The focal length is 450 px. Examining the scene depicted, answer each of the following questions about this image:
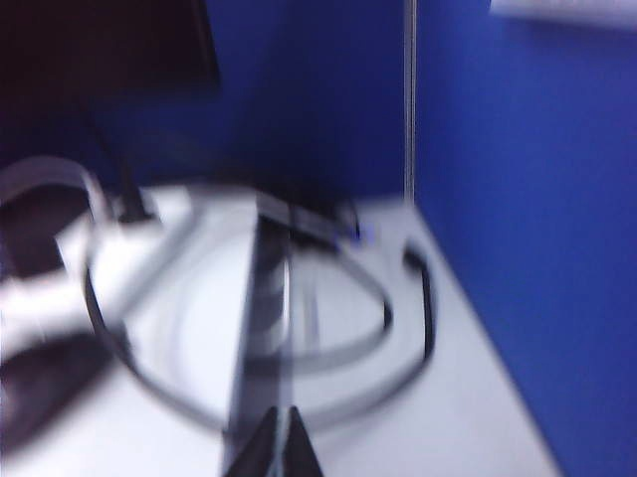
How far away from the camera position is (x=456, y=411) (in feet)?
1.042

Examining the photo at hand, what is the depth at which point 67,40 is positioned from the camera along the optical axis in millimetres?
372

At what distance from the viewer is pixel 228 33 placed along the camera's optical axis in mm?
492

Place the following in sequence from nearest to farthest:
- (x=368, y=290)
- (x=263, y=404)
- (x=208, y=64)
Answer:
(x=263, y=404) < (x=208, y=64) < (x=368, y=290)

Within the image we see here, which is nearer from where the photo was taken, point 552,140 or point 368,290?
point 552,140

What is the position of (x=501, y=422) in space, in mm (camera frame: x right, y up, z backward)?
(120, -126, -308)

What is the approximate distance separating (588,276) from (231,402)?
0.675ft

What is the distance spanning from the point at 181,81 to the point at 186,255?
15.4 centimetres

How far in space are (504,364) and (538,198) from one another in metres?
0.146

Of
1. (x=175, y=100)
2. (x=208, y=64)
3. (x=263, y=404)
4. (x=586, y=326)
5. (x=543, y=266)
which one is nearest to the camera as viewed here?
(x=586, y=326)

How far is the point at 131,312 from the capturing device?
35.0 cm

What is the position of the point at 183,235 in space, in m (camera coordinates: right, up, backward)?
(-0.139, 0.002, -0.449)

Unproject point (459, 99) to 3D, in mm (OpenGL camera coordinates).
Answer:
(116, 118, -389)

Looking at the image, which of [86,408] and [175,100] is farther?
[175,100]

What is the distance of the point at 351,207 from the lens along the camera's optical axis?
0.619 meters

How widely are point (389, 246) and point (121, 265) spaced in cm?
28.8

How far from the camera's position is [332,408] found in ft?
1.075

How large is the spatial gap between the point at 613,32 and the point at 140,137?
498 mm

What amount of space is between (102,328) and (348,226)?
1.171 feet

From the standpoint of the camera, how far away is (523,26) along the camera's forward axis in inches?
10.30

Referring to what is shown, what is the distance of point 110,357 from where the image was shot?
0.970ft

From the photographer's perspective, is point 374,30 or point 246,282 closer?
point 246,282

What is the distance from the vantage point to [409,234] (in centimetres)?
54.8
